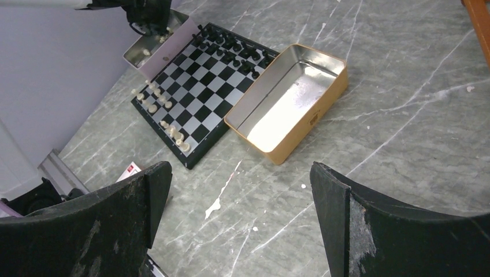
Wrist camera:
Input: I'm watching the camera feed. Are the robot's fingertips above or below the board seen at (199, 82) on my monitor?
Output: below
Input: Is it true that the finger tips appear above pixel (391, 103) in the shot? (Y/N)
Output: N
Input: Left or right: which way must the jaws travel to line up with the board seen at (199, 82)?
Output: left
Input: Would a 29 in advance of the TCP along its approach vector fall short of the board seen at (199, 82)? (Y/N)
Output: N
